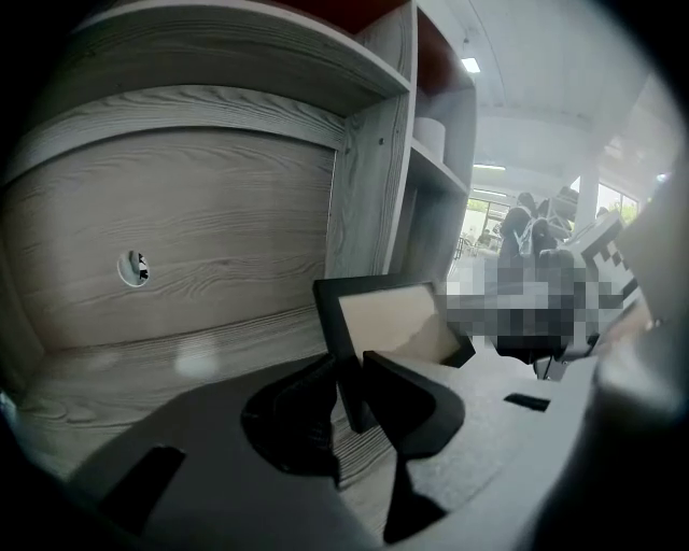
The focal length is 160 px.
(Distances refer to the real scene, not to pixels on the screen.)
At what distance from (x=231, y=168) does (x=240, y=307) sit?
20.2 centimetres

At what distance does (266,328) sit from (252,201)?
0.19 meters

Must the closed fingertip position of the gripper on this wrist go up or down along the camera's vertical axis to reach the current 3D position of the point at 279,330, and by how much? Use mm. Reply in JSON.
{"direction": "down", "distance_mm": 37}

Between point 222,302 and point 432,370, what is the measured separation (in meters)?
0.27

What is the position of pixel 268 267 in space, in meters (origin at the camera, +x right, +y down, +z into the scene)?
(-0.119, -0.010, 0.240)

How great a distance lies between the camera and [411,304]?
0.14 meters

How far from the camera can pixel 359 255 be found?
219 millimetres

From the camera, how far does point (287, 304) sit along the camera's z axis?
0.28 meters

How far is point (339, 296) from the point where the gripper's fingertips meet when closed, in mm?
40

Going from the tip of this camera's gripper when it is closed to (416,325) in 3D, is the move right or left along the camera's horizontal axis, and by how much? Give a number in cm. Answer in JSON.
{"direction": "right", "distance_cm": 5.5}

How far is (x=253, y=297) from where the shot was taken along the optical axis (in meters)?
0.24

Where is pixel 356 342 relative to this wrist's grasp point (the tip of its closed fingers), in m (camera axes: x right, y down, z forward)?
(0.001, -0.004, 0.002)

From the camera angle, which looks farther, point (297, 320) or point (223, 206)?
point (297, 320)

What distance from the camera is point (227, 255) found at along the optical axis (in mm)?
198

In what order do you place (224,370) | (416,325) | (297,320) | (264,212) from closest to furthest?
(416,325) → (224,370) → (264,212) → (297,320)

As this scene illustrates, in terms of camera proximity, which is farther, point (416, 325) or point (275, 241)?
point (275, 241)

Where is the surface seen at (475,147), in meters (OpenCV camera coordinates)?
(0.281, -0.272, 0.241)

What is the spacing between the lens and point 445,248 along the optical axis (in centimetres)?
34.8

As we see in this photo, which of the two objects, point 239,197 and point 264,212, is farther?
point 264,212

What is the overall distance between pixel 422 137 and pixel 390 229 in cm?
20.0

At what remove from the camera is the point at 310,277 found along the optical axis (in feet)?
0.96

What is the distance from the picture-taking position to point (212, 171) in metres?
0.15

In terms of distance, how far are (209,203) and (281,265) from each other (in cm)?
13.6

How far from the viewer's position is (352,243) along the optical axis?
0.23 m

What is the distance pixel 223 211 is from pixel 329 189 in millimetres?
161

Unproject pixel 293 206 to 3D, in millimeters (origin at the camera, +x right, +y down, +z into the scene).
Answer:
(-77, -102, 227)

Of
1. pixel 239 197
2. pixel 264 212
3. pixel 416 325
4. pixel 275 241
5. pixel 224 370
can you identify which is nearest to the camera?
pixel 416 325
